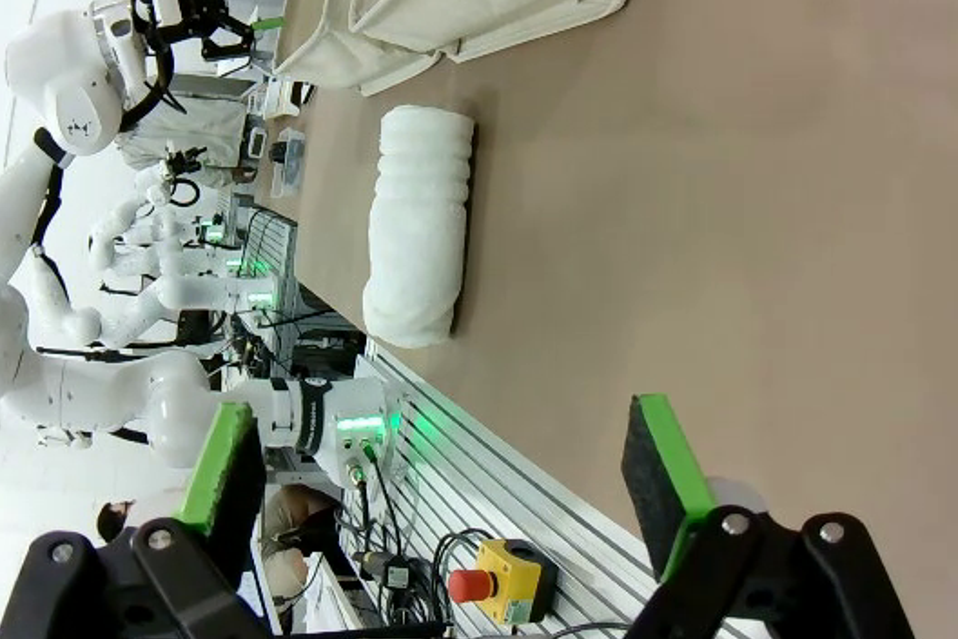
Input: Find the true width of the white towel.
Output: 87 millimetres
Input: How long is the white towel?
Output: 212 millimetres
Input: Camera distance of the white towel?
Output: 552 millimetres
